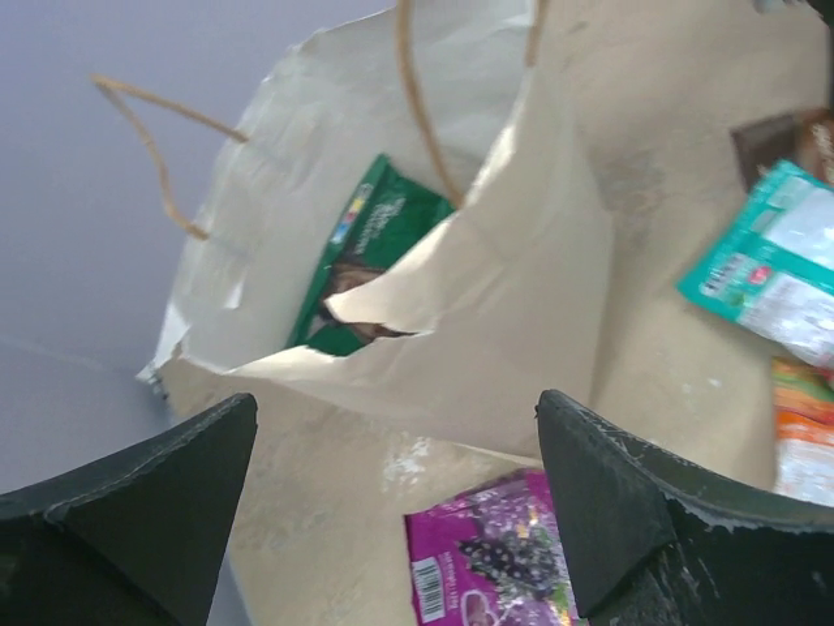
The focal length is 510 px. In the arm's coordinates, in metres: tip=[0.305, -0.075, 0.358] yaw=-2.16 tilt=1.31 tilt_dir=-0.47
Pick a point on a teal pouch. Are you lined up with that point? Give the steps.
Teal pouch: at (765, 277)
Spot straight below the gripper: (570, 505)
Offset right in the picture ≈ 0.181 m
Offset up in the picture ≈ 0.162 m
Picture right, in the arm's axes = (cos(yaw), sin(yaw)) = (cos(-2.16), sin(-2.16)) = (-0.556, -0.831)
Picture up, in the arm's axes = (-sin(yaw), cos(yaw)) = (0.831, -0.556)
Move = offset right × picture right + offset up × picture up = 0.181 × (-0.556, -0.831) + 0.162 × (0.831, -0.556) = (0.034, -0.240) m
Goal = tip + move = (0.305, -0.075) + (0.034, -0.240) = (0.339, -0.315) m
Length of the move = √(0.034² + (-0.240)²) = 0.242 m
Lined up (within 0.02 m)? 0.242 ≥ 0.02, so no
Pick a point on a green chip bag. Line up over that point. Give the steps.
Green chip bag: at (392, 211)
Spot straight below the gripper: (570, 505)
Offset right in the picture ≈ -0.100 m
Offset up in the picture ≈ 0.235 m
Picture right, in the arm's axes = (cos(yaw), sin(yaw)) = (cos(-2.16), sin(-2.16)) = (-0.556, -0.831)
Picture up, in the arm's axes = (-sin(yaw), cos(yaw)) = (0.831, -0.556)
Move = offset right × picture right + offset up × picture up = -0.100 × (-0.556, -0.831) + 0.235 × (0.831, -0.556) = (0.251, -0.048) m
Goal = tip + move = (0.305, -0.075) + (0.251, -0.048) = (0.556, -0.123) m
Length of the move = √(0.251² + (-0.048)²) = 0.256 m
Lined up before moving (within 0.02 m)? 0.256 ≥ 0.02, so no
